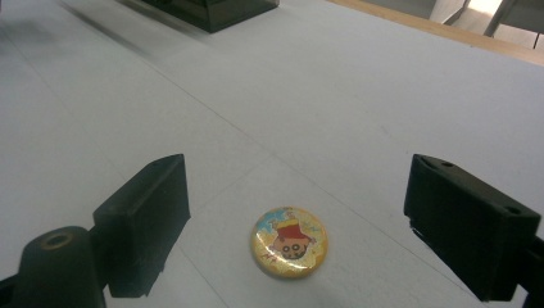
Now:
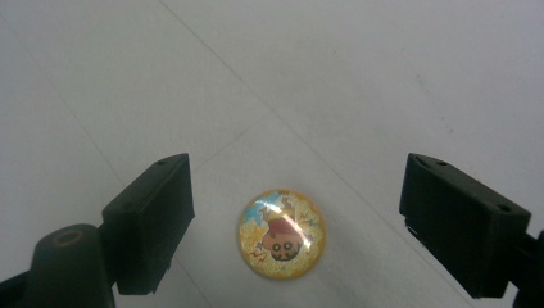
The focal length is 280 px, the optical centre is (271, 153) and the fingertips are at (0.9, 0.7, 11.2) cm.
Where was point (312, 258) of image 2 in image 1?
[318, 255]
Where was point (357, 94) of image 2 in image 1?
[337, 140]
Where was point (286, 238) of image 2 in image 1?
[294, 241]
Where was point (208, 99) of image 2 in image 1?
[221, 149]
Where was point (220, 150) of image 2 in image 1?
[232, 183]
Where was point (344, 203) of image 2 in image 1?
[340, 216]
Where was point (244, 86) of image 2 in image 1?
[249, 139]
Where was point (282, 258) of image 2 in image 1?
[292, 257]
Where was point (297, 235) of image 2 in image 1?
[302, 238]
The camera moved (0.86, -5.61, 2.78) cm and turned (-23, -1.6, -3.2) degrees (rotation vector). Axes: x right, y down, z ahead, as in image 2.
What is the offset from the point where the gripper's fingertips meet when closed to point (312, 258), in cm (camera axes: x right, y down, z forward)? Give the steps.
Match in image 1: (318, 255)
Lens distortion: small
Corrected for the turn = (318, 255) rotated by (23, 1.6, 3.2) degrees = (321, 141)
Shift in y = 141 - 258 = -117 px
Pixels from centre = 141 - 153 = -12 px
Depth = (focal length × move down - pixels from centre × move ahead) / shift = (280 × (-5.61) - (-12) × 2.78) / (-117) = (-1570.8 - (-33.36)) / (-117) = -1537.44 / (-117) = 13.1 cm
Right of the camera = (x - centre x) × depth / focal length = (312 - 271) × 13.1 / 280 = 1.9 cm
Down from the camera = (y - centre y) × depth / focal length = (258 - 153) × 13.1 / 280 = 4.9 cm
Offset = (right, down, depth) - fingertips = (1.9, 4.9, 13.1) - (0.9, 0.7, 11.2) = (1.0, 4.2, 1.9) cm
Would closing now pinch that exact spot? no
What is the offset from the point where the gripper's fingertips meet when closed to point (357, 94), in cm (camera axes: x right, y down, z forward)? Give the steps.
Match in image 1: (337, 140)
Lens distortion: small
Corrected for the turn = (337, 140) rotated by (23, 1.6, 3.2) degrees = (357, 23)
Shift in y = 23 - 94 = -71 px
Pixels from centre = 23 - 153 = -130 px
Depth = (focal length × move down - pixels from centre × move ahead) / shift = (280 × (-5.61) - (-130) × 2.78) / (-71) = (-1570.8 - (-361.4)) / (-71) = -1209.4 / (-71) = 17.0 cm
Right of the camera = (x - centre x) × depth / focal length = (357 - 271) × 17.0 / 280 = 5.2 cm
Down from the camera = (y - centre y) × depth / focal length = (94 - 153) × 17.0 / 280 = -3.6 cm
Offset = (right, down, depth) - fingertips = (5.2, -3.6, 17.0) - (0.9, 0.7, 11.2) = (4.3, -4.3, 5.8) cm
Would closing now pinch that exact spot? no
